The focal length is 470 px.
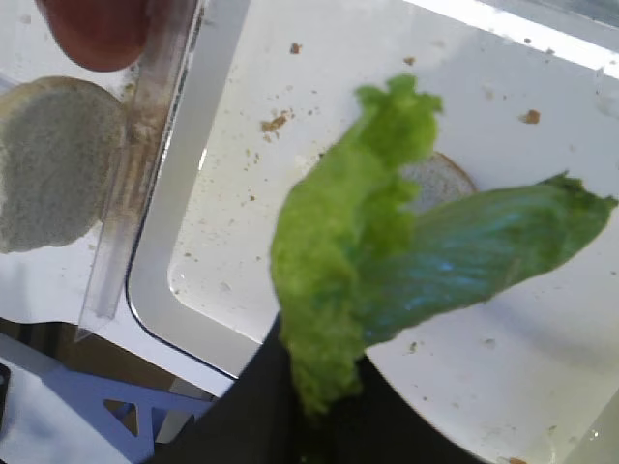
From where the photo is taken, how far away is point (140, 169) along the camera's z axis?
253 millimetres

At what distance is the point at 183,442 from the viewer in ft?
0.217

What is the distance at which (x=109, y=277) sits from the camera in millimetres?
268

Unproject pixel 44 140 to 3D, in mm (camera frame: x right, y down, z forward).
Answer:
(-117, -34, 208)

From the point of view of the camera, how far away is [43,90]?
0.201 metres

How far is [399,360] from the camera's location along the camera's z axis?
24.9 cm

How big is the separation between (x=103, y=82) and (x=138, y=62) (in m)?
0.033

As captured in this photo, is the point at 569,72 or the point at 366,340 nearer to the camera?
the point at 366,340

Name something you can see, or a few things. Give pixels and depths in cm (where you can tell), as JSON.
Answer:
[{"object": "lettuce leaf", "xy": [387, 262]}, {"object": "crumb-speckled tray", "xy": [185, 301], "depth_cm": 27.6}]

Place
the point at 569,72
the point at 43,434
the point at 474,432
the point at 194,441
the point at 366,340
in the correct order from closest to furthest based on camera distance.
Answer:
1. the point at 194,441
2. the point at 366,340
3. the point at 569,72
4. the point at 474,432
5. the point at 43,434

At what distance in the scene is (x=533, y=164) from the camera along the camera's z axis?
8.23 inches

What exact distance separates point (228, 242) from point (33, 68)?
148 millimetres

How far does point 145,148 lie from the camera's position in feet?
0.819

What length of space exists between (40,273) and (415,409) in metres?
0.294

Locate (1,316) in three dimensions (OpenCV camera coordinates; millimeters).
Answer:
(-210, 67, 321)

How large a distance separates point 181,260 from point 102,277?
0.148 feet

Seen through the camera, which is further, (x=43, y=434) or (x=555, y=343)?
(x=43, y=434)

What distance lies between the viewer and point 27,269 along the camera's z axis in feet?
0.992
